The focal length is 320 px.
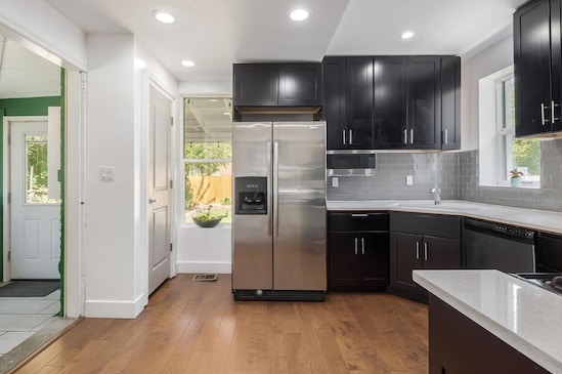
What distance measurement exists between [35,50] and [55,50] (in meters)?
0.13

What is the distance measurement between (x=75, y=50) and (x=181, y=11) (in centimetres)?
100

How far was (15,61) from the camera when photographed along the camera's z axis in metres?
3.31

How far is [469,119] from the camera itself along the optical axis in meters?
3.66

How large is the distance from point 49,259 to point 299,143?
10.9ft

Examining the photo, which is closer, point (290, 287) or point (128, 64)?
point (128, 64)

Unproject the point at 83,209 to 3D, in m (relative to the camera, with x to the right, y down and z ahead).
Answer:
(-1.70, 0.19, 2.65)

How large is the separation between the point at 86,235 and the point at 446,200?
3.90 meters

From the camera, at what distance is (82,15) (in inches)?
91.5

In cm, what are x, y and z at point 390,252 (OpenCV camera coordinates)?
(113, 68, 341)

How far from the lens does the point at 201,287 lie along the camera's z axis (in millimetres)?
3534

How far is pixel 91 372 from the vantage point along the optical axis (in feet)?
6.46

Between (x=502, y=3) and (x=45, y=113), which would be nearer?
(x=502, y=3)

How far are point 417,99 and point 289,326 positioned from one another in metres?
2.71

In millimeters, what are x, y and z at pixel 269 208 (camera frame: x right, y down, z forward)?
(-118, 213, 3212)

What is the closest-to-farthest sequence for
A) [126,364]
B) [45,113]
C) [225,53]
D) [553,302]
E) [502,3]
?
[553,302], [126,364], [502,3], [225,53], [45,113]

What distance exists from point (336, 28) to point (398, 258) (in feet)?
7.49

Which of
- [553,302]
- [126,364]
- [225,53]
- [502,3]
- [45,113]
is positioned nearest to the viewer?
[553,302]

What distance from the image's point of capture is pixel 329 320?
2805 mm

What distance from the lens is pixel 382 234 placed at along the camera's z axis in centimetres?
342

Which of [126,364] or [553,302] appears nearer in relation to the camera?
[553,302]

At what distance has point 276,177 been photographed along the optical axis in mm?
3209

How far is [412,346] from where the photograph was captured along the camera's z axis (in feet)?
7.83
